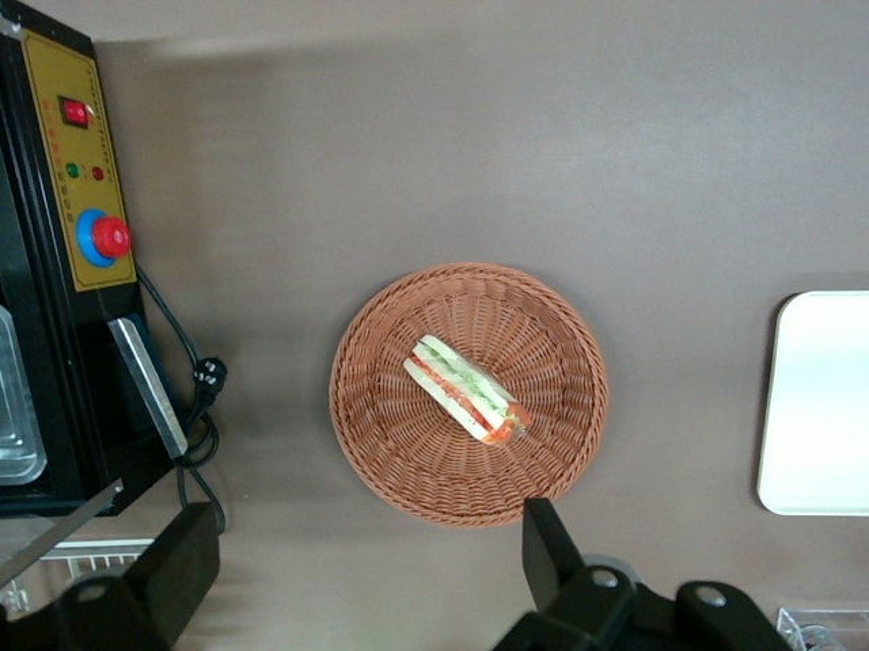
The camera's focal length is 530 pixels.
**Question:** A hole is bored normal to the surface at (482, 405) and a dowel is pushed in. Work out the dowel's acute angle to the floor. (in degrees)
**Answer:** 43

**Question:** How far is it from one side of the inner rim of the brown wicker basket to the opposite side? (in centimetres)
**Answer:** 27.3

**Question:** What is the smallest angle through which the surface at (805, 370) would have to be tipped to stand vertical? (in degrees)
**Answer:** 90

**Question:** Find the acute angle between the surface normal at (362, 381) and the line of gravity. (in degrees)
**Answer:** 49

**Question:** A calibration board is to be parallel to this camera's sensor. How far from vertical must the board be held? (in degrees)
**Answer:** 79

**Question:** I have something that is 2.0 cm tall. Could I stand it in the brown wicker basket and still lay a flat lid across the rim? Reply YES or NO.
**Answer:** YES

